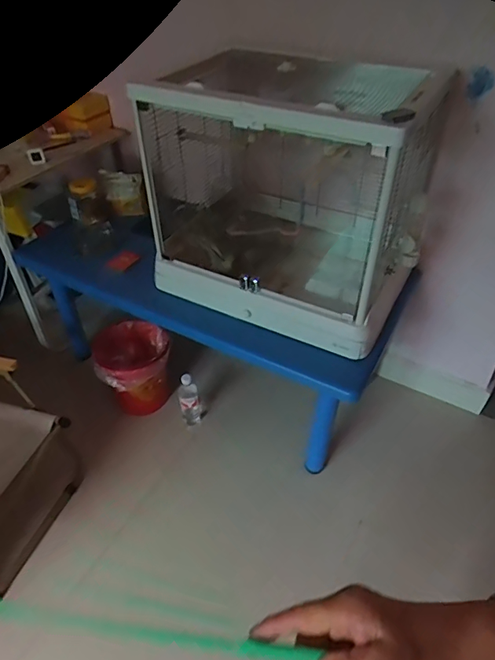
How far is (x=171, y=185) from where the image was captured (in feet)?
3.968

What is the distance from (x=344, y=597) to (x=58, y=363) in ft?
5.232

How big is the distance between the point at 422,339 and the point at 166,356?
0.870 metres

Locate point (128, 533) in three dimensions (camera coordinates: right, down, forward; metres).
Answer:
(-0.441, 0.753, 1.709)

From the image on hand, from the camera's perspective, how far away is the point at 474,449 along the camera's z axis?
1.723m

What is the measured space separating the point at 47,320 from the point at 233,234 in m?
0.963

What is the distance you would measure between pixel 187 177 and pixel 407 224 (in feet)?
1.867

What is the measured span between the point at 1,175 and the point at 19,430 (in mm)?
707

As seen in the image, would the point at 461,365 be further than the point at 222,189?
Yes

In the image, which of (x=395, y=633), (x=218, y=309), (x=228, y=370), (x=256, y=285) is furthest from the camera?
(x=228, y=370)

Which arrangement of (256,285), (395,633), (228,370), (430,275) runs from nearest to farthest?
(395,633) → (256,285) → (430,275) → (228,370)

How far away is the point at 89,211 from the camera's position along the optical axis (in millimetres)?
1465

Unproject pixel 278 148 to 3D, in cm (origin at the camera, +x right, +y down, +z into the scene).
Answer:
(8.7, -50.9, 128.9)

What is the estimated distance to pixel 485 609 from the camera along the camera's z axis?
33.8cm

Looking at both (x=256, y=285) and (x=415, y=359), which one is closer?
(x=256, y=285)

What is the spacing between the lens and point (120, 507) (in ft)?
5.628

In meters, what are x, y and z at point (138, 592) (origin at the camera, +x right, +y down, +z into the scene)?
(-0.389, 0.941, 1.649)

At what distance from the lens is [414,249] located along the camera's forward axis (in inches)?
44.80

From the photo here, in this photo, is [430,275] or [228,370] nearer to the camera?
[430,275]

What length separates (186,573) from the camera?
1685 millimetres

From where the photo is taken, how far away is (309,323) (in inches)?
45.61

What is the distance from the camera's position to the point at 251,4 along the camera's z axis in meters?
1.003

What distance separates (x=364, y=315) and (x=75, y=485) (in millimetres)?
1017
